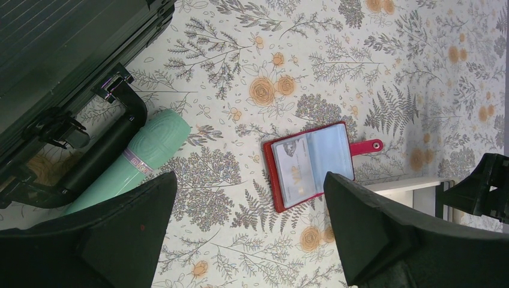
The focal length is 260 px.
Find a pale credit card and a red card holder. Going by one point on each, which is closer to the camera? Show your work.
Pale credit card: pixel (292, 151), depth ≈ 37.3 cm
Red card holder: pixel (370, 146), depth ≈ 43.2 cm
Depths: 37.3 < 43.2
Closer: pale credit card
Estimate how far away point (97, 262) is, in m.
0.07
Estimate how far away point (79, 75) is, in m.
0.19
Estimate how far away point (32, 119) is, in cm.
18.1
